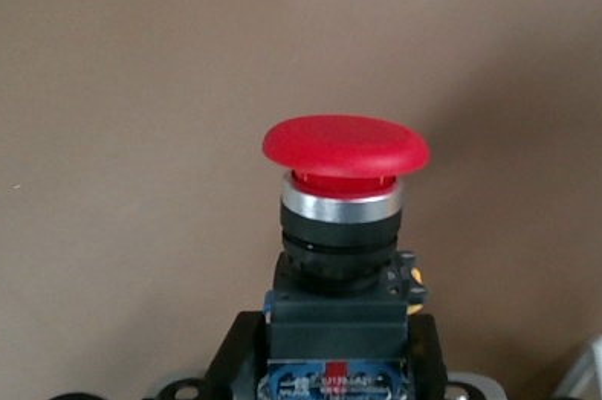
[INFO] depth of the red-capped button @ column 338, row 154: 5 in
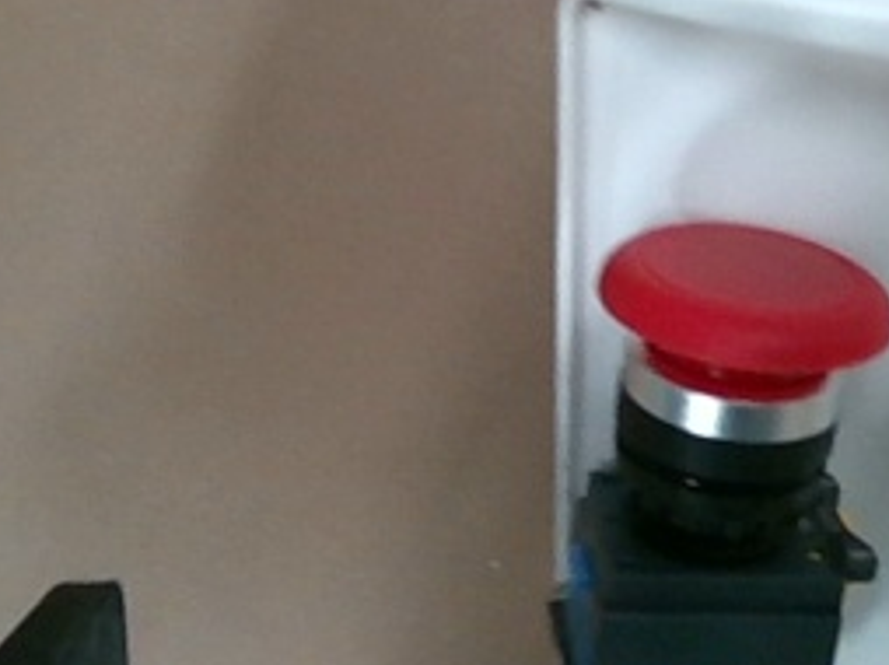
[INFO] depth of the red-capped button @ column 736, row 306: 6 in
